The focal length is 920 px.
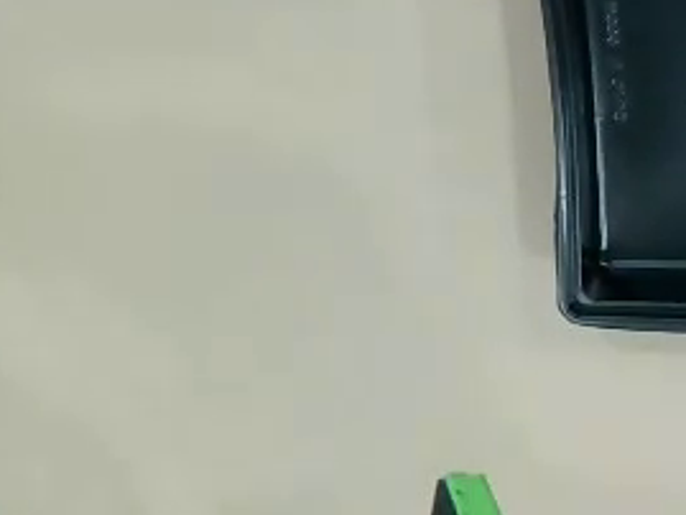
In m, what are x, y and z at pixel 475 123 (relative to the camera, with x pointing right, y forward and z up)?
(0.053, 0.354, 0.052)

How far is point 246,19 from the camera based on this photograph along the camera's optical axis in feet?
1.225

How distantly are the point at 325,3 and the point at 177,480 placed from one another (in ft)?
0.896

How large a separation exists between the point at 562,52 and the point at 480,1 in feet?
0.154

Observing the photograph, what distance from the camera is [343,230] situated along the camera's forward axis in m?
0.394

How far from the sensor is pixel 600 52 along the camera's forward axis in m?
0.321

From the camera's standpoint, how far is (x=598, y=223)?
1.109ft

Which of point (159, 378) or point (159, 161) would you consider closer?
point (159, 161)

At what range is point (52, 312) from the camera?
47.8cm

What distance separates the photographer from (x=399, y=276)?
39.1 cm

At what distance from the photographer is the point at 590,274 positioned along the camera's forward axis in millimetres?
334

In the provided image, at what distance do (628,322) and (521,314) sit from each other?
0.192ft

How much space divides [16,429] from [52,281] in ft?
0.388

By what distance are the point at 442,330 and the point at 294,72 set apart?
126 mm

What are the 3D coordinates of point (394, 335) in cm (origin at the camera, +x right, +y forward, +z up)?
(2.3, 40.3, -3.4)

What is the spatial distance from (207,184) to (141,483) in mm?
192

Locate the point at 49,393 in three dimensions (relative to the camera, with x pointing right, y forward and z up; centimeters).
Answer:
(-16.7, 50.3, -8.0)

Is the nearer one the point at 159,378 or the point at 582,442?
the point at 582,442

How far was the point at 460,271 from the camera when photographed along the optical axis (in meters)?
0.379

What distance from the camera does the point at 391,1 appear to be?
34.8 centimetres

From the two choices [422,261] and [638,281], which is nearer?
[638,281]

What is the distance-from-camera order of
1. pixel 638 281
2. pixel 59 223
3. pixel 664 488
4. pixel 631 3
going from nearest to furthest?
pixel 631 3, pixel 638 281, pixel 664 488, pixel 59 223

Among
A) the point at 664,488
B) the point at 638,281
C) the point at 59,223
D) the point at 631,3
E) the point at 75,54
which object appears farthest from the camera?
the point at 59,223
